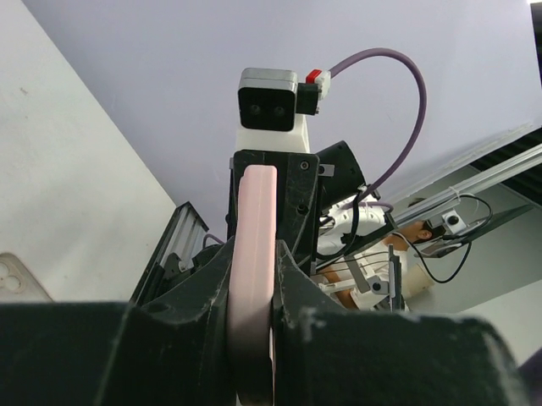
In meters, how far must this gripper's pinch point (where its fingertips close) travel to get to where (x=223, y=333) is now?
0.069

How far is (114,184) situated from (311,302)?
1.916ft

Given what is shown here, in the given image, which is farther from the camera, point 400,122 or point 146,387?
point 400,122

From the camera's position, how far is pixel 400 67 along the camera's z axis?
2.516 feet

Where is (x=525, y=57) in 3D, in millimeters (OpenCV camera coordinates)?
(621, -361, 798)

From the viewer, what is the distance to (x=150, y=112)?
722 millimetres

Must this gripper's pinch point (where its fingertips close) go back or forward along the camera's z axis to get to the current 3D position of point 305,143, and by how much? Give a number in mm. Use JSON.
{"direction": "forward", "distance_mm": 109}

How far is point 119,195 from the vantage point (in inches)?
23.00

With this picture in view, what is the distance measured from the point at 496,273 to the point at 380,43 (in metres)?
2.737

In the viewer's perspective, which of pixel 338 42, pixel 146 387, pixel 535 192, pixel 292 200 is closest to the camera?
pixel 146 387

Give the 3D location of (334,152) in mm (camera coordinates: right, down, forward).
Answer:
(63, -53, 325)

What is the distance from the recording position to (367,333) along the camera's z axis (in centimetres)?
3.2

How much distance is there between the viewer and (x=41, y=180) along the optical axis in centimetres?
43.3

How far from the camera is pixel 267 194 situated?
11.7 centimetres

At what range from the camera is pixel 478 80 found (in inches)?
31.79

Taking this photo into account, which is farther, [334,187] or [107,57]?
[107,57]

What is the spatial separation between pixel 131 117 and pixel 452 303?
2810 mm

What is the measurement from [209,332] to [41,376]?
3.7 cm

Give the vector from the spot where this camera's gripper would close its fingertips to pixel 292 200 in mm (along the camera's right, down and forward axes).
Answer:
(21, -21, 79)

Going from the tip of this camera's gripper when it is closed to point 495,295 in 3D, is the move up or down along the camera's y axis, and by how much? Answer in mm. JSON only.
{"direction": "down", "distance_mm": 678}

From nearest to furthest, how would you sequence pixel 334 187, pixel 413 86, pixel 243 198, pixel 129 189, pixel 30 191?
pixel 243 198 < pixel 334 187 < pixel 30 191 < pixel 129 189 < pixel 413 86

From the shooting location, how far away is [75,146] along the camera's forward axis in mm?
533

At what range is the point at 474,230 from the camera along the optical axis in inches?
28.64

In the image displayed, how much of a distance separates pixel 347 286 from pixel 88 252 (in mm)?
1321

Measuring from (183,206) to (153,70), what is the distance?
12.17 inches

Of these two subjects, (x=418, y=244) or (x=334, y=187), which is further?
(x=418, y=244)

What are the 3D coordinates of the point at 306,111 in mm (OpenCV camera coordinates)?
(28, -72, 249)
